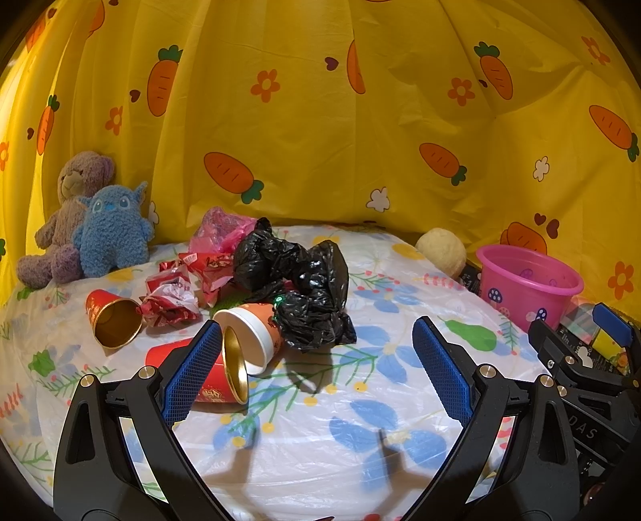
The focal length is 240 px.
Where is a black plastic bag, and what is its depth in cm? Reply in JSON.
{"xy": [310, 315], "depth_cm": 22.4}
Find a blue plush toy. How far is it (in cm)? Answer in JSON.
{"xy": [112, 237], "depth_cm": 36.4}
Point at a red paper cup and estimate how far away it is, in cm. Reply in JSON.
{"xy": [114, 321], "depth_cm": 25.9}
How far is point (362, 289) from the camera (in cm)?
39.4
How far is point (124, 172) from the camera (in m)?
0.433
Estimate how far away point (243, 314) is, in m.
0.216
